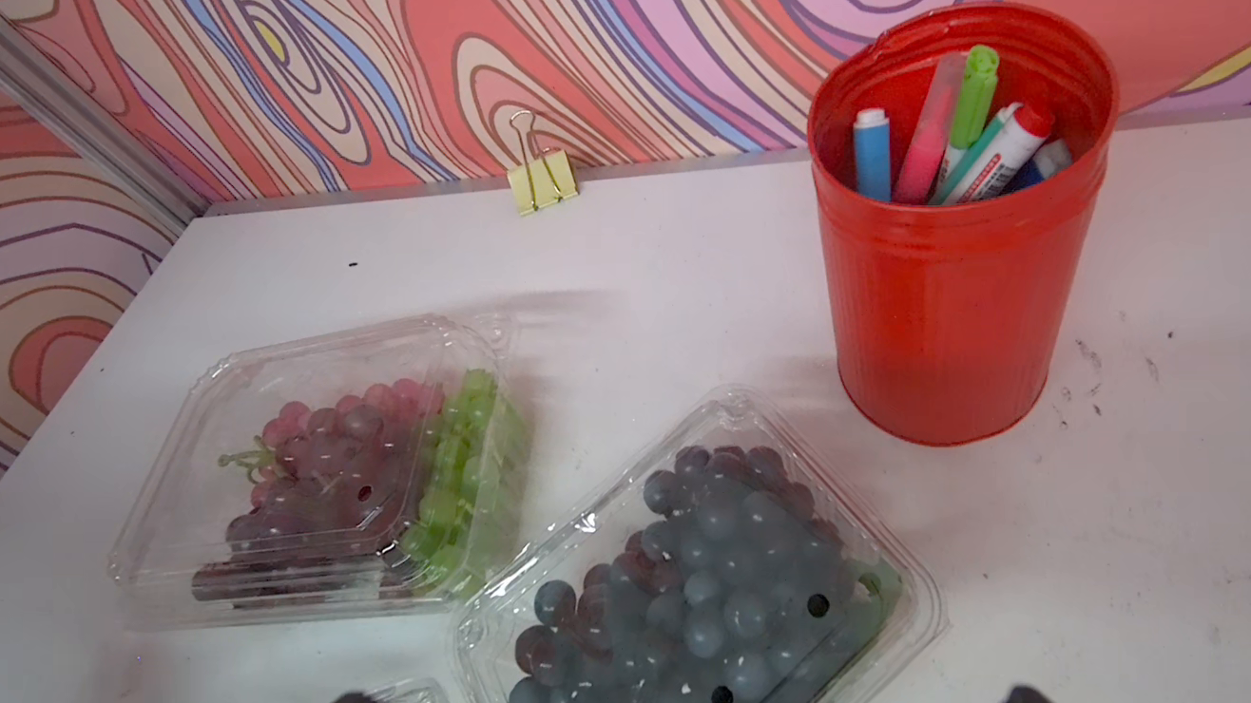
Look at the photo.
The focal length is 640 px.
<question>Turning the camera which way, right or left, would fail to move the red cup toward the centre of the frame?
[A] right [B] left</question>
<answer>B</answer>
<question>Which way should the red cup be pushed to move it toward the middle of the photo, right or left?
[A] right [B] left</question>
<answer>B</answer>
